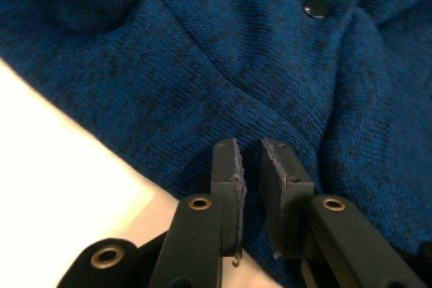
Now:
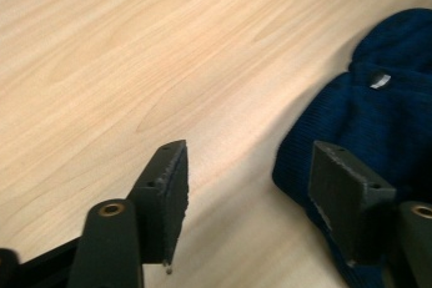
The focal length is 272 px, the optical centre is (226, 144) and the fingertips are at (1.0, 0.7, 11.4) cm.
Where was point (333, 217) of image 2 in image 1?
out of view
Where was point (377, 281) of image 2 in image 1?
[53, 13]
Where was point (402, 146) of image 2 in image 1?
out of view
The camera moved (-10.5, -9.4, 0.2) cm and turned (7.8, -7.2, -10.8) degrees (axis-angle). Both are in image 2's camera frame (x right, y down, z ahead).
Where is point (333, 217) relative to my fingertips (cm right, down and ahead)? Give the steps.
Match in image 1: out of view, so can't triangulate
Estimated depth ~ 8.4 cm
Right of the camera = (x - centre x) * depth / focal length = (333 - 226) * 8.4 / 272 = 3.3 cm
Down from the camera = (y - centre y) * depth / focal length = (217 - 144) * 8.4 / 272 = 2.3 cm
From the fingertips = (right, down, depth) - fingertips = (3.3, 2.3, 8.4) - (1.0, 0.7, 11.4) = (2.3, 1.6, -3.0) cm
Between the fingers? maybe
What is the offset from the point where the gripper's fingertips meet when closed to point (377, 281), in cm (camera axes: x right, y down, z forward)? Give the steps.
Match in image 1: (53, 13)
Lens distortion: small
Without the rotation = (53, 13) rotated by (-7.8, 7.2, 10.8) degrees = (126, 39)
Disparity in x = 126 - 377 = -251 px
Pixels from centre = 126 - 226 = -100 px
Depth = (focal length * move right - pixels from centre * move ahead) / disparity = (272 * (-10.5) - (-100) * 0.2) / (-251) = (-2856 - (-20)) / (-251) = -2836 / (-251) = 11.3 cm
Right of the camera = (x - centre x) * depth / focal length = (377 - 226) * 11.3 / 272 = 6.3 cm
Down from the camera = (y - centre y) * depth / focal length = (281 - 144) * 11.3 / 272 = 5.7 cm
From the fingertips = (right, down, depth) - fingertips = (6.3, 5.7, 11.3) - (1.0, 0.7, 11.4) = (5.3, 5.0, -0.1) cm
Between the fingers? no
